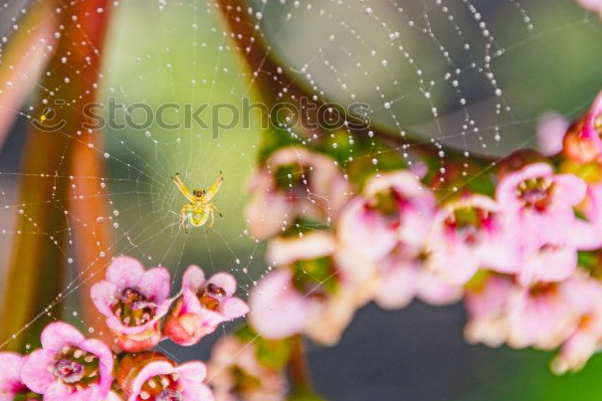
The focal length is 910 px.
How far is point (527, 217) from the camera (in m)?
0.140
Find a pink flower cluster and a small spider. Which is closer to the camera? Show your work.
Pink flower cluster: at (156, 307), depth ≈ 14.4 cm
Small spider: at (198, 204), depth ≈ 16.5 cm
Compare the depths: 14.4 < 16.5
Closer to the camera: pink flower cluster
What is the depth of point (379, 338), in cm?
17.5
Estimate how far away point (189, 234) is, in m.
0.169
